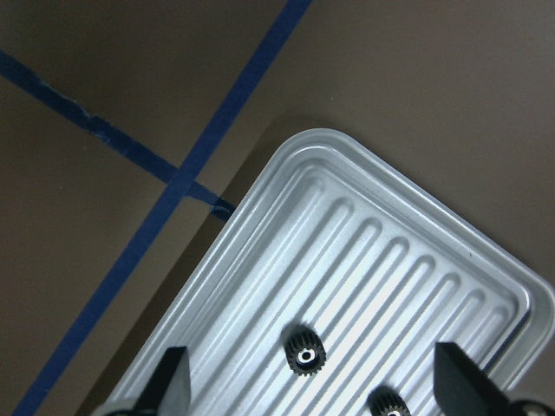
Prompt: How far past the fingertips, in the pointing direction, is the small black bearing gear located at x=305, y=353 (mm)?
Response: That'd be 63 millimetres.

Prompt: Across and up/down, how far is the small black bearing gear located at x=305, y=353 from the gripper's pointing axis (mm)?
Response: Move the gripper 2 millimetres right and 28 millimetres down.

